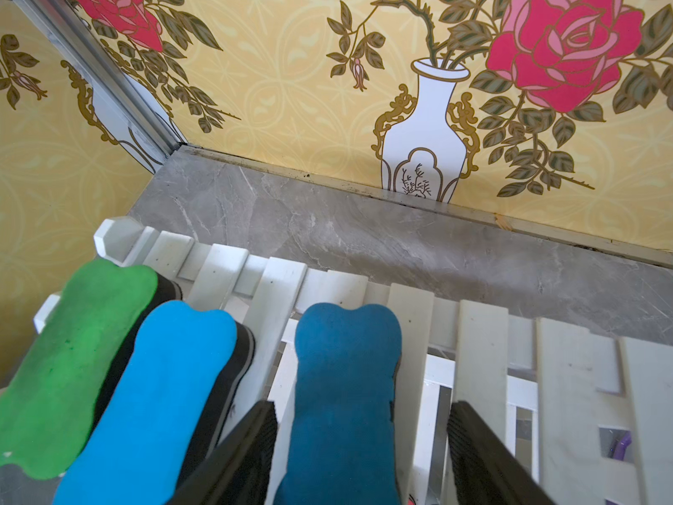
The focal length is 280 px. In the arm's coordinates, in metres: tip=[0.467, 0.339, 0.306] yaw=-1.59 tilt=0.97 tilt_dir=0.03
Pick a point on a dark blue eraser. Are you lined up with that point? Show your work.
Dark blue eraser: at (345, 372)
Going straight down, the gripper lands at: (357, 416)
Gap right in the picture ~ -0.004 m
Gap up in the picture ~ 0.013 m
Picture right, in the arm's axes = (cos(yaw), sin(yaw)) = (cos(-1.59), sin(-1.59)) = (-0.019, -1.000)
Picture up, in the arm's axes = (-sin(yaw), cos(yaw)) = (1.000, -0.019)
Move = gap right * picture right + gap up * picture up = -0.004 * (-0.019, -1.000) + 0.013 * (1.000, -0.019) = (0.013, 0.004) m
Goal = tip + move = (0.467, 0.339) + (0.013, 0.004) = (0.480, 0.343) m
Distance to move = sqrt(0.013**2 + 0.004**2) = 0.014 m
Lined up (within 0.02 m)? 0.014 < 0.02, so yes
